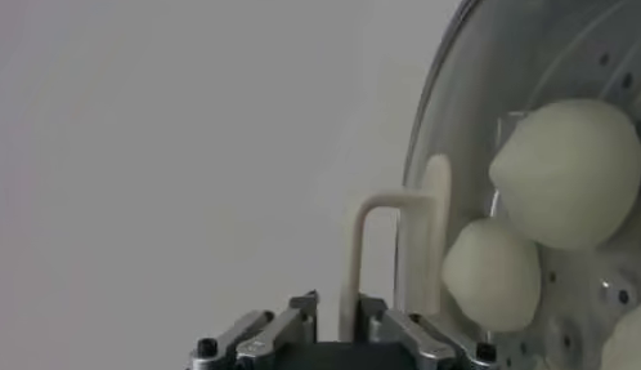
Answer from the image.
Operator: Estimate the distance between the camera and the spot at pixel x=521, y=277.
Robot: Approx. 272 millimetres.
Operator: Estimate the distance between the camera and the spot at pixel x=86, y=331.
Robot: Approx. 531 millimetres.
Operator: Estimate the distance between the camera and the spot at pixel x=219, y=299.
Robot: Approx. 542 millimetres.
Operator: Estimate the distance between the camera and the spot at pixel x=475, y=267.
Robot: Approx. 280 millimetres.
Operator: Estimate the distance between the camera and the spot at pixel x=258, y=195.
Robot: Approx. 524 millimetres.
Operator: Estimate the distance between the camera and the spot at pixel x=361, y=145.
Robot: Approx. 522 millimetres.
